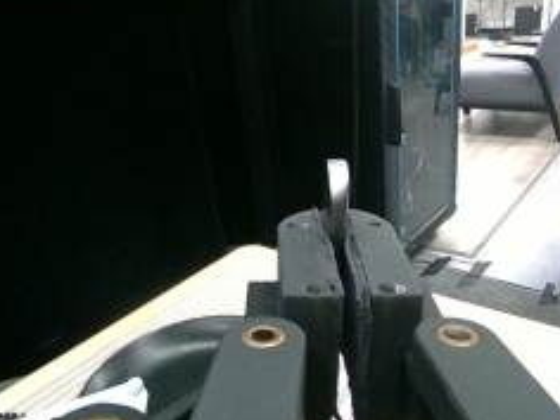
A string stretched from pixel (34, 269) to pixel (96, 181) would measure 0.25 metres.
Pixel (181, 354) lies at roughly 0.51 metres from the camera.
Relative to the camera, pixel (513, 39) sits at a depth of 4.57 metres.
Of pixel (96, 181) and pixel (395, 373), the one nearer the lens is pixel (395, 373).
